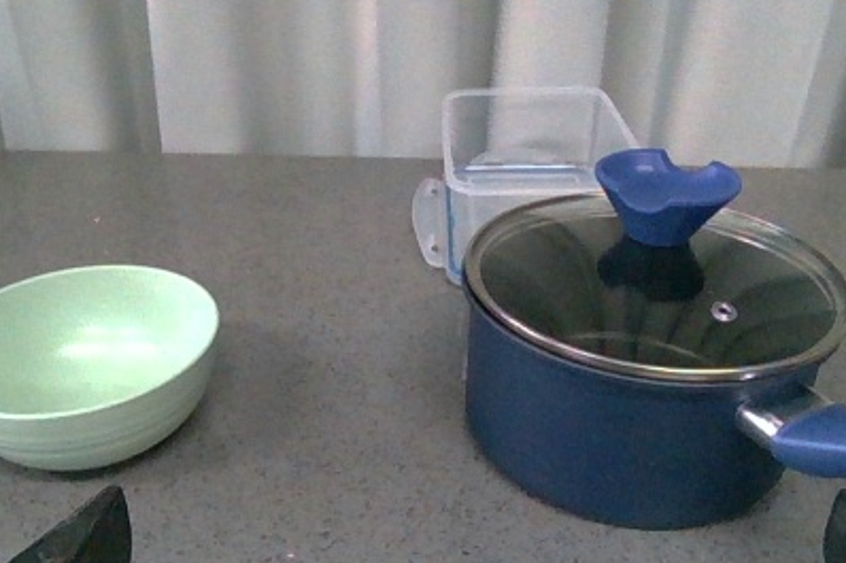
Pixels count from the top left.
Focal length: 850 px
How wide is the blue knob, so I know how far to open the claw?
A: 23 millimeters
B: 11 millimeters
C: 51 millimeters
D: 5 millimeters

C: 51 millimeters

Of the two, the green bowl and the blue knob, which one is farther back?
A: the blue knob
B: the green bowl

B: the green bowl

